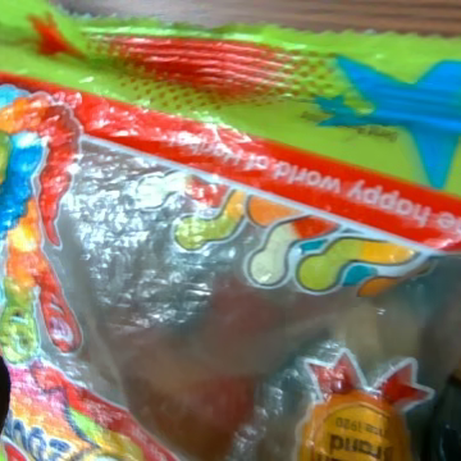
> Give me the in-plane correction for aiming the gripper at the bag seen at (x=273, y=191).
right 1.3cm; up 4.3cm
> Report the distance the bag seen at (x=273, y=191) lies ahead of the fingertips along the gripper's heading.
0.8cm
